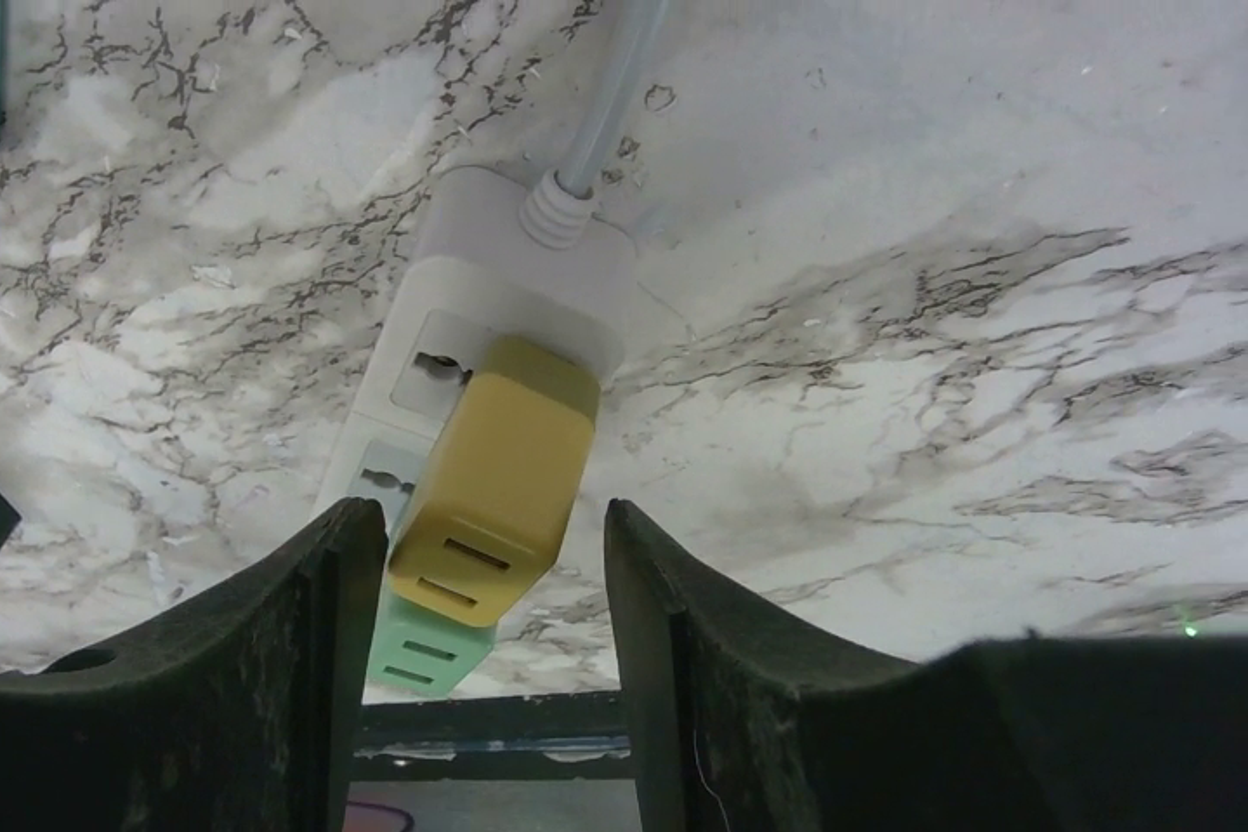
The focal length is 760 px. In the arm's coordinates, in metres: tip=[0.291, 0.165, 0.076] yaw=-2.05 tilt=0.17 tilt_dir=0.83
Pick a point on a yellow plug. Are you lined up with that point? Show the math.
Yellow plug: at (483, 528)
Spot straight below the gripper: (490, 516)
Gap right in the picture ≈ 0.001 m
Gap up in the picture ≈ 0.013 m
Picture right, in the arm's axes = (cos(yaw), sin(yaw)) = (cos(-2.05), sin(-2.05)) = (-0.461, -0.887)
Picture up, in the arm's axes = (-sin(yaw), cos(yaw)) = (0.887, -0.461)
Move = gap right × picture right + gap up × picture up = 0.001 × (-0.461, -0.887) + 0.013 × (0.887, -0.461) = (0.011, -0.007) m
Target = tip + move = (0.291, 0.165) + (0.011, -0.007) = (0.302, 0.158) m
Distance to move = √(0.011² + (-0.007)²) = 0.013 m
Lined up (within 0.02 m)? 0.013 < 0.02, so yes
